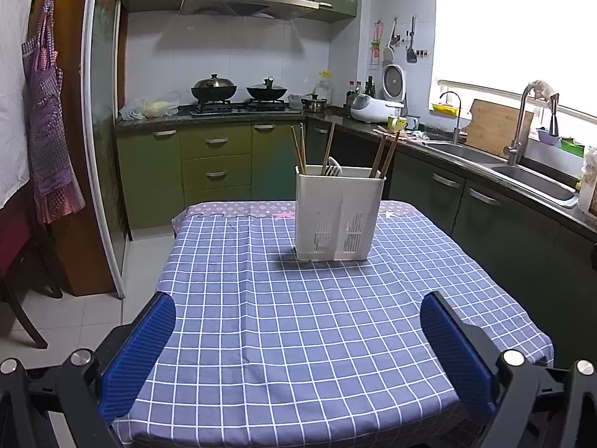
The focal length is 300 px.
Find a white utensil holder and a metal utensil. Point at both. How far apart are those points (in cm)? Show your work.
White utensil holder: pixel (339, 213), depth ≈ 48.5 cm
Metal utensil: pixel (332, 167), depth ≈ 50.5 cm
Gap across the image ≈ 7.9 cm
Depth gap = 50.5 - 48.5 = 2.0 cm
Straight-line distance = √(gap across the image² + depth gap²) = √(7.9² + 2.0²) = 8.1 cm
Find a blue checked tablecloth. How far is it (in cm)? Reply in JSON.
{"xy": [300, 332], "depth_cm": 36.8}
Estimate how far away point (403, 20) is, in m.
1.687
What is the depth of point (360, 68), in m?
2.120
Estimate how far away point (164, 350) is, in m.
0.313
